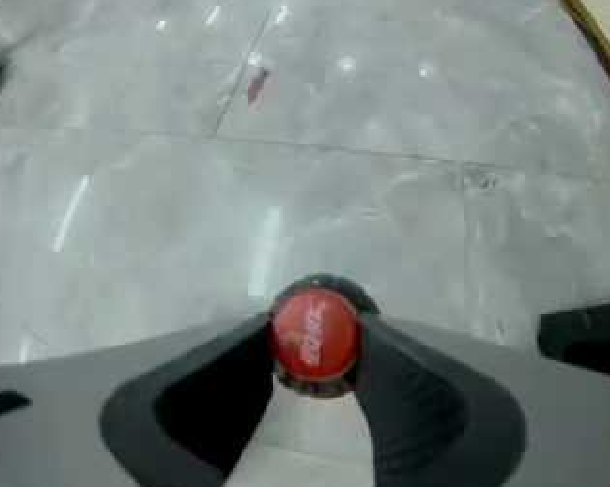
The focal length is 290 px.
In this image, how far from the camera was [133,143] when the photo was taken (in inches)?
19.44

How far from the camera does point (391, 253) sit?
1.271ft

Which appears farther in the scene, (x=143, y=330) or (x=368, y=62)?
(x=368, y=62)

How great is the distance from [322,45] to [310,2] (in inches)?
7.37

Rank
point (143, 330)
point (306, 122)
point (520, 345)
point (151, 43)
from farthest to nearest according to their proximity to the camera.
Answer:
1. point (151, 43)
2. point (306, 122)
3. point (143, 330)
4. point (520, 345)

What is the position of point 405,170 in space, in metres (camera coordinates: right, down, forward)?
(0.152, -0.107, 0.415)

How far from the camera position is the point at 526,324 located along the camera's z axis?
0.339 m

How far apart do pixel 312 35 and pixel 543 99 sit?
0.500 m

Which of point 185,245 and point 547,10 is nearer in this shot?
point 185,245

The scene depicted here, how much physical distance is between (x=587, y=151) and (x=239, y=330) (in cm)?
62.5

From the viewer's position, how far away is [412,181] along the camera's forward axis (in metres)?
0.408

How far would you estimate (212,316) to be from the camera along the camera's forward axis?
0.392 m

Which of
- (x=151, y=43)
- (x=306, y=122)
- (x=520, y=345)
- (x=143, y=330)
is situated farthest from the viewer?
(x=151, y=43)

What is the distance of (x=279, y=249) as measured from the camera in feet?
1.336

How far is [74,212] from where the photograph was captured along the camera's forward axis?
46.9 centimetres

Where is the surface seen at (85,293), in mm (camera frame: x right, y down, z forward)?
(-354, 96, 424)

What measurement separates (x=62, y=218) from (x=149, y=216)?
20.7 centimetres

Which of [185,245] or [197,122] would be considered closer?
[185,245]

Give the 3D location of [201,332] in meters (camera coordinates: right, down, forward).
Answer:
(-0.036, 0.032, 0.102)

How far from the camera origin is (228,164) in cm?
45.3

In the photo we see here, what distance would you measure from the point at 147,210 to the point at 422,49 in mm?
607

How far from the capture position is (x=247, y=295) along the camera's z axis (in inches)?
15.57

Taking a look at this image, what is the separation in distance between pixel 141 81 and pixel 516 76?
2.676 ft
